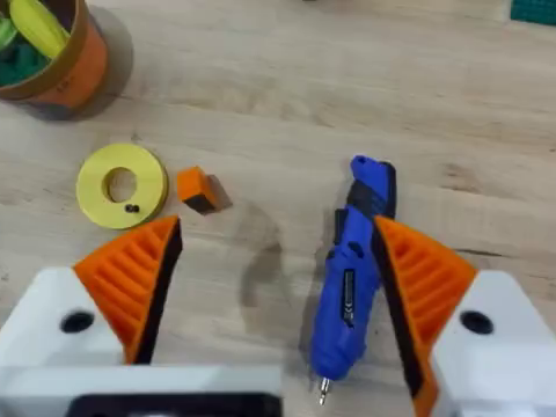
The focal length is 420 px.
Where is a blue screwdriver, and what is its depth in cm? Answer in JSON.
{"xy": [351, 271], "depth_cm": 37.6}
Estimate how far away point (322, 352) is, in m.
0.37
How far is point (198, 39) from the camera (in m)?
0.46
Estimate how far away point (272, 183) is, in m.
0.43
